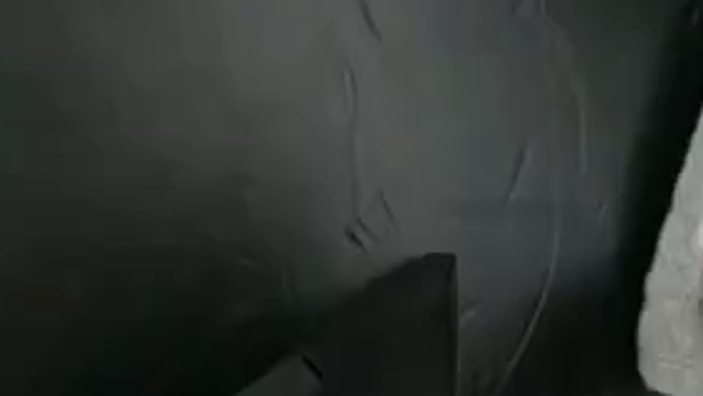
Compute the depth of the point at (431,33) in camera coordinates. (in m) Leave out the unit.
0.119
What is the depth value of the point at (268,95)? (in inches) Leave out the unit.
4.5
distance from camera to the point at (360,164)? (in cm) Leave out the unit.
11.5
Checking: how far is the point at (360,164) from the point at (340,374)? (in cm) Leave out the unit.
4.8
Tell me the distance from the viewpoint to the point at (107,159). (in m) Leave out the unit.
0.110
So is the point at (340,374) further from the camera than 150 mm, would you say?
no
